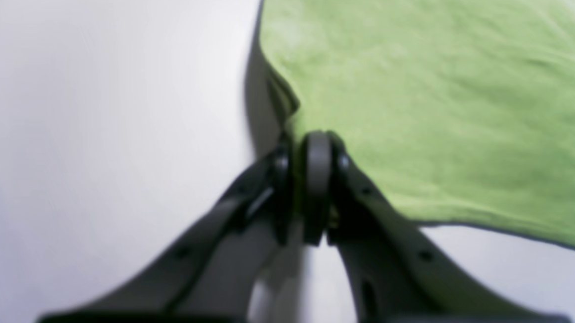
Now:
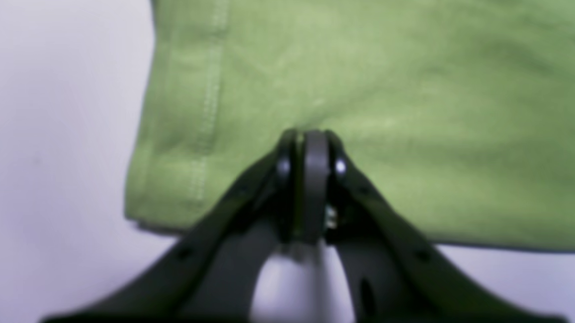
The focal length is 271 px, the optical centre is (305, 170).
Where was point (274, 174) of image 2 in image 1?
on the gripper
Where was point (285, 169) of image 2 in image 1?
on the gripper
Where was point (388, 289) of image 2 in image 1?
on the gripper
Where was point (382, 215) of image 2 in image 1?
on the gripper
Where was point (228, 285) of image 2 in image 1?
on the gripper
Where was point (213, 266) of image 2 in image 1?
on the gripper
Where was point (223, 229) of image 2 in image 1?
on the gripper
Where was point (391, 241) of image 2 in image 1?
on the gripper
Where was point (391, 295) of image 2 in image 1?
on the gripper
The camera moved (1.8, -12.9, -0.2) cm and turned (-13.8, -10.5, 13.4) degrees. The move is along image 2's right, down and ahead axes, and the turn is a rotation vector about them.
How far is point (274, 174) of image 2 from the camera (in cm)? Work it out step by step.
Match in image 1: it moves with the camera, so can't triangulate
Depth by eye ≈ 9.4 cm
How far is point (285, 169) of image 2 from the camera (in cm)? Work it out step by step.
Match in image 1: it moves with the camera, so can't triangulate
Depth by eye ≈ 9.4 cm
